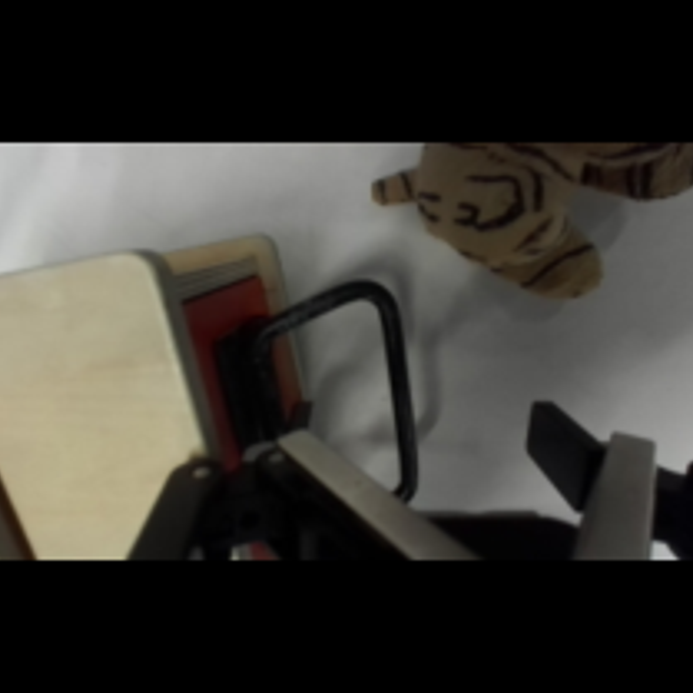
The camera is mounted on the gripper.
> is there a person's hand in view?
No, no hand visible.
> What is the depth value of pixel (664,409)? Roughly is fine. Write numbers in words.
Eight inches
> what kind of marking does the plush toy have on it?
It has dark stripes over a brown body.
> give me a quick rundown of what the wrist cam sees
The gripper fingers are at the bottom of the view, near a light wooden piece with a red part and a black loop-shaped handle. A brown plush toy lies at the upper right, and everything sits on a whitish surface.
